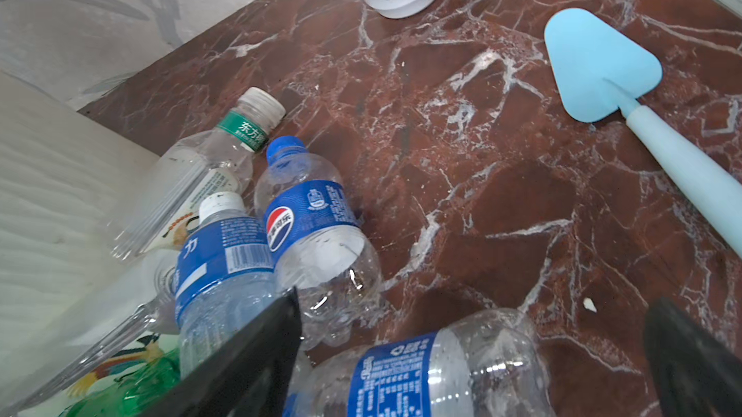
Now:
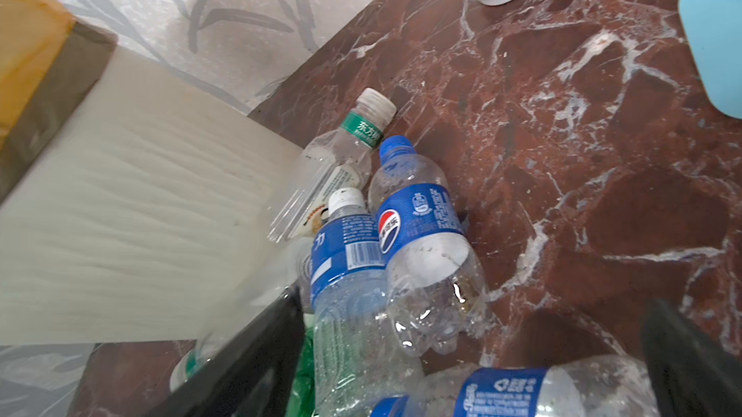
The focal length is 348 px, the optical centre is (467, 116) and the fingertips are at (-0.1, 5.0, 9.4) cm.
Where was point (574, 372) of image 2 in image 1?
[459, 328]
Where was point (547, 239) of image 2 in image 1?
[438, 227]
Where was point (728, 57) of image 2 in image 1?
[577, 76]
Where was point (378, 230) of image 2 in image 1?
[265, 230]
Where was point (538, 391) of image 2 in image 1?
[431, 347]
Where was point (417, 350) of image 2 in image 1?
[310, 342]
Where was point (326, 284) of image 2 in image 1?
[199, 292]
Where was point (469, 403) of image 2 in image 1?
[367, 372]
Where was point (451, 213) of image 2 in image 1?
[347, 209]
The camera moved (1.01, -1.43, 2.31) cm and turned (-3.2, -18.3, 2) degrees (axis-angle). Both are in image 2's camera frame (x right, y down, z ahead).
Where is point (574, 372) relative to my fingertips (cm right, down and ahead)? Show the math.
Match in image 1: (459, 328)
Lens distortion: small
Without the rotation = (459, 328) rotated by (3.2, 18.3, -2) degrees = (579, 310)
Disparity in y = 310 - 372 = -62 px
Pixels from centre = 310 - 116 = 194 px
Depth = (focal length * move down - pixels from centre * move ahead) / disparity = (348 * (-1.43) - 194 * 2.31) / (-62) = (-497.64 - 448.14) / (-62) = -945.78 / (-62) = 15.3 cm
Right of the camera: about 4.8 cm
Down from the camera: about 10.6 cm
From the fingertips = (right, down, depth) - fingertips = (4.8, 10.6, 15.3) - (-0.1, 5.0, 9.4) = (4.9, 5.6, 5.9) cm
Is that point where the fingertips would close? no
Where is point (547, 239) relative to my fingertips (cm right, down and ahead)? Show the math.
Match in image 1: (438, 227)
Lens distortion: small
Without the rotation = (438, 227) rotated by (3.2, 18.3, -2) degrees = (554, 207)
Disparity in y = 207 - 239 = -32 px
Pixels from centre = 207 - 116 = 91 px
Depth = (focal length * move down - pixels from centre * move ahead) / disparity = (348 * (-1.43) - 91 * 2.31) / (-32) = (-497.64 - 210.21) / (-32) = -707.85 / (-32) = 22.1 cm
Right of the camera: about 5.1 cm
Down from the camera: about 7.4 cm
From the fingertips = (right, down, depth) - fingertips = (5.1, 7.4, 22.1) - (-0.1, 5.0, 9.4) = (5.2, 2.4, 12.7) cm
Is that point where the fingertips would close? no
